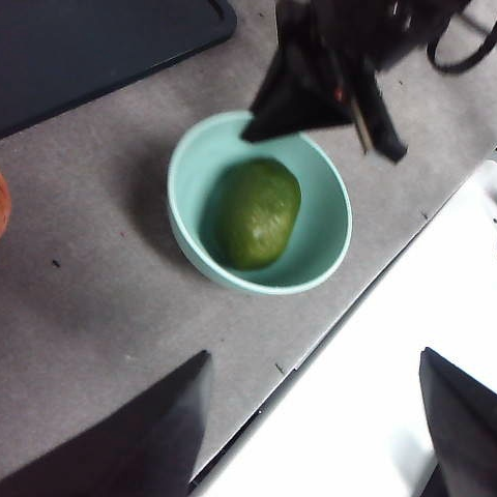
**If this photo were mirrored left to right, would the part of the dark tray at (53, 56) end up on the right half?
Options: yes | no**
yes

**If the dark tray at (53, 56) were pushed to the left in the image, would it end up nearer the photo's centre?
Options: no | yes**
no

